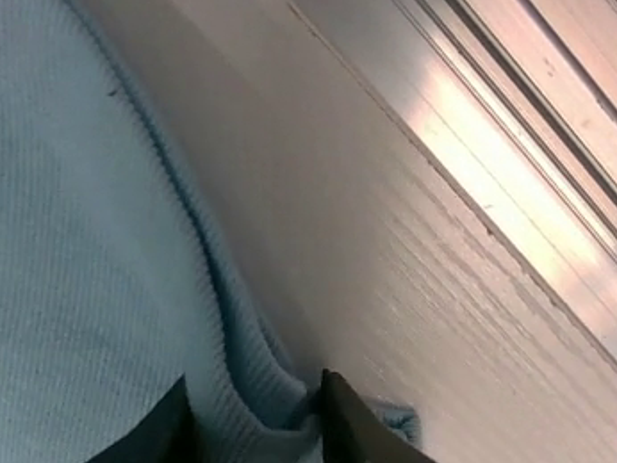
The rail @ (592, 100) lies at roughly 13.5 cm from the camera.
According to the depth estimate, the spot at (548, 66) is 13.3 cm from the camera.
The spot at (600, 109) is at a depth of 13.6 cm.
